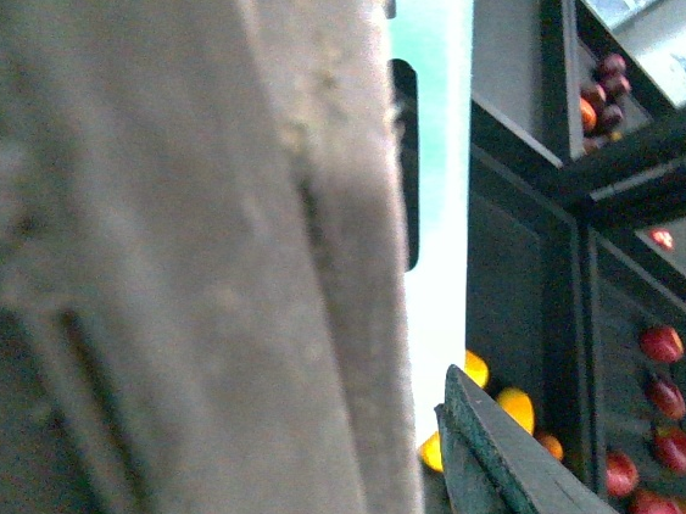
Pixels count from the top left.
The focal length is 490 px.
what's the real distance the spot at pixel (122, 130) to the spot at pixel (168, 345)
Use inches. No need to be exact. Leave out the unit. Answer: 1
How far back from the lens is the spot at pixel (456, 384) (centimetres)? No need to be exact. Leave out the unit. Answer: 9
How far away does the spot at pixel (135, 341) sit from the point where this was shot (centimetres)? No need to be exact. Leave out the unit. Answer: 6
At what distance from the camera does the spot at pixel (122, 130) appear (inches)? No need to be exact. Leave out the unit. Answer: 2
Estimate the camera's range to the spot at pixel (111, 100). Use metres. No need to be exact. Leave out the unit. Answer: 0.06
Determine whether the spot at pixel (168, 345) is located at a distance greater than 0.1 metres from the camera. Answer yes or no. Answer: No.
